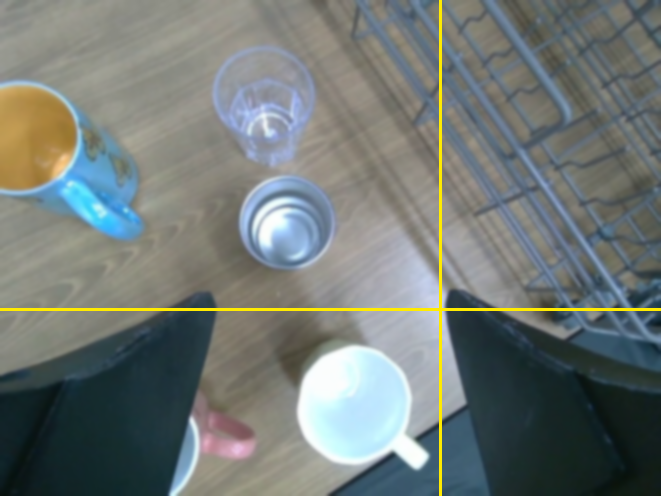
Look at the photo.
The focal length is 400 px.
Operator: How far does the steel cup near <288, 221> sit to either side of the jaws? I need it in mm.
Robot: left by 41 mm
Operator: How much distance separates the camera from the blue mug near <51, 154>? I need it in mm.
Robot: 366 mm
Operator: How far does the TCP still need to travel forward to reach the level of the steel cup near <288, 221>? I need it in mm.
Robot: 198 mm
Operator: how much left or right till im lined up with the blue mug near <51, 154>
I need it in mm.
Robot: left by 255 mm
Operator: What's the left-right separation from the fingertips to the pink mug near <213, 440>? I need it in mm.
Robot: left by 87 mm
